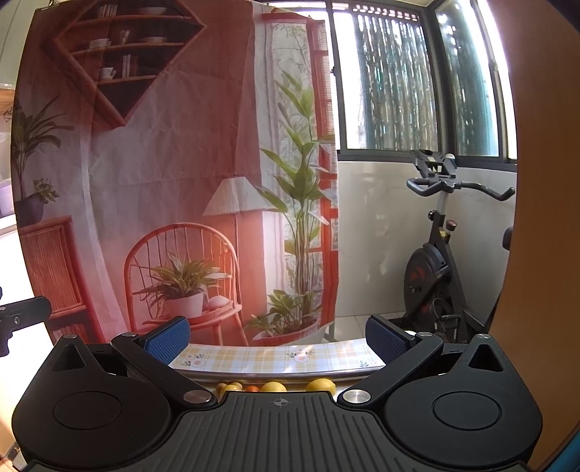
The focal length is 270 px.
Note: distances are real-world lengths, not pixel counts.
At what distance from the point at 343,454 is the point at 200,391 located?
38 mm

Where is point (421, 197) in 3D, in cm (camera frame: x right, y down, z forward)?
(86.8, -34.5, 145.0)

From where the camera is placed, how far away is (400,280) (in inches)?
63.32

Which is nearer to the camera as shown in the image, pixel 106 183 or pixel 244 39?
pixel 106 183

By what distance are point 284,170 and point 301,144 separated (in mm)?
132

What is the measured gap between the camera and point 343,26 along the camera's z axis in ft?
4.33

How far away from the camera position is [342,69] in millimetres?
1418

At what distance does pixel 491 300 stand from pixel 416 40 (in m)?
1.77

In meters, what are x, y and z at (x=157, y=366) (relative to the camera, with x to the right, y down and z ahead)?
(-0.036, 0.033, 0.070)

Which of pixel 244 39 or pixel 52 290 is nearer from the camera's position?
pixel 52 290

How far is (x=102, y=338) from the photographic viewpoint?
0.74m

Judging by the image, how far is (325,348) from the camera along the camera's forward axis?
2.253 ft

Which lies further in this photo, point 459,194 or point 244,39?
point 459,194

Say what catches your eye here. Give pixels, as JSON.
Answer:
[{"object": "fruits", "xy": [274, 387]}]

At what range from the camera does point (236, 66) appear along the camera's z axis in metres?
0.77

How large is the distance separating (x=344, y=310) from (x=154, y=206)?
130.5cm

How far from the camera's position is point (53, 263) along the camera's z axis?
0.61 m

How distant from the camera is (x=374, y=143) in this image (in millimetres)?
1528
